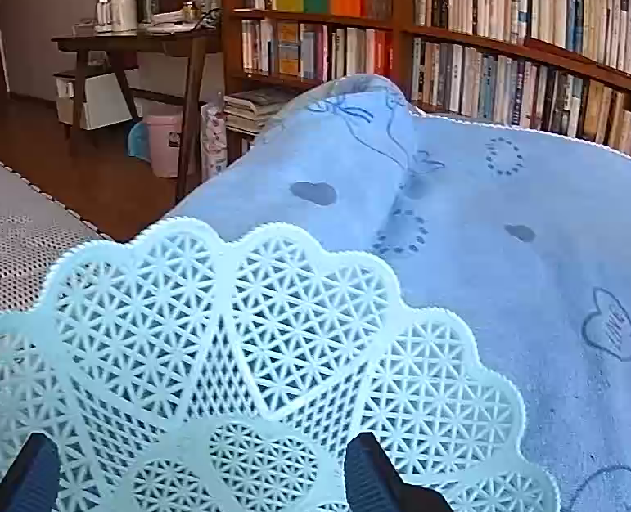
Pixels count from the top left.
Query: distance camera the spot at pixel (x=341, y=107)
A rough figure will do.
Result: Seen from the camera, the spot at pixel (x=341, y=107) lies at a depth of 446 millimetres.
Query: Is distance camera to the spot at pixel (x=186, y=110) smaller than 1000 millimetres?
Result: No.
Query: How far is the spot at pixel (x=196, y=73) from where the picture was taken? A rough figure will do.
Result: In camera coordinates, the spot at pixel (x=196, y=73) has a depth of 1929 millimetres.
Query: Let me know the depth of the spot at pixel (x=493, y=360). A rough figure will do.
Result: The range from the camera to the spot at pixel (x=493, y=360) is 290 millimetres.
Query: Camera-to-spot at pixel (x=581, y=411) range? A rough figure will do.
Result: As far as I can tell, the spot at pixel (x=581, y=411) is 259 millimetres from the camera.
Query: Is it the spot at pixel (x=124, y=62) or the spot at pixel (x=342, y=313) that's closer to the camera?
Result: Weighing the spot at pixel (x=124, y=62) against the spot at pixel (x=342, y=313) for camera distance, the nearer is the spot at pixel (x=342, y=313).
